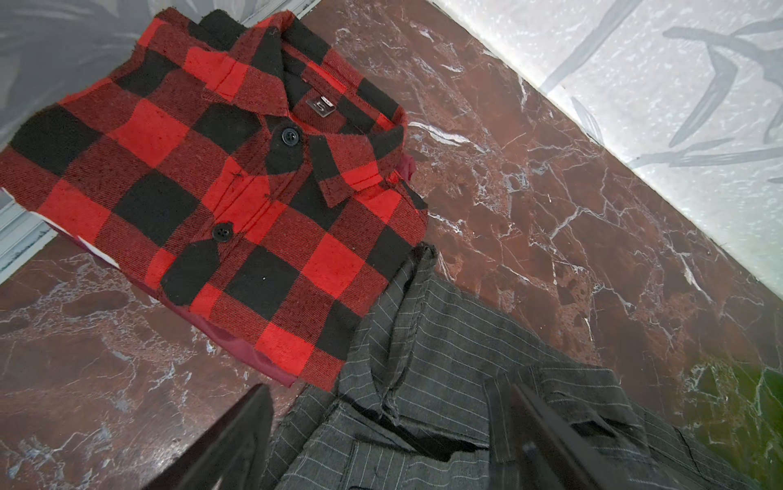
Measured at the fingertips, my distance to the plaid shirt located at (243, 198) is 17cm.
